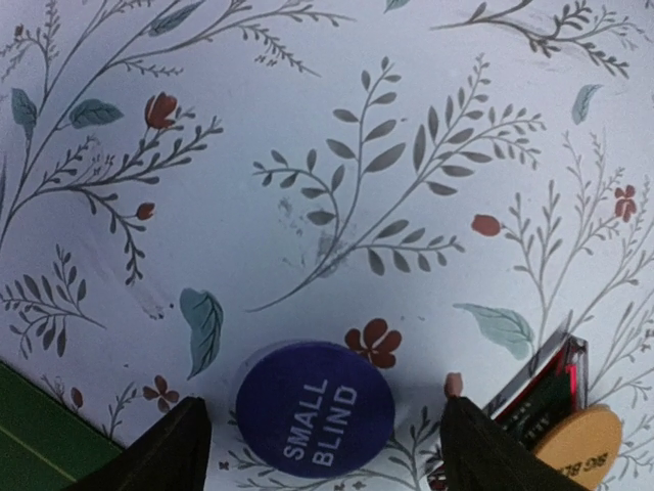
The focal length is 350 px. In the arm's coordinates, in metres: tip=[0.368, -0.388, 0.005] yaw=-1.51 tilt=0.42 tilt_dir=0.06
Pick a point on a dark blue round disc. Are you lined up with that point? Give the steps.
Dark blue round disc: pixel (317, 406)
Spot straight below the gripper: (325, 417)
Error right in the image ≈ -0.002 m
Error up in the image ≈ 0.005 m
Image right, in the arm's axes = (cos(yaw), sin(yaw)) = (cos(-1.51), sin(-1.51)) = (0.061, -0.998)
Image up, in the arm's axes = (-sin(yaw), cos(yaw)) = (0.998, 0.061)
Move = error right × image right + error up × image up = -0.002 × (0.061, -0.998) + 0.005 × (0.998, 0.061) = (0.005, 0.002) m
Target = tip + move = (0.368, -0.388) + (0.005, 0.002) = (0.373, -0.386) m
Distance to move = √(0.005² + 0.002²) = 0.005 m
Lined up (within 0.02 m)? 0.005 < 0.02, so yes
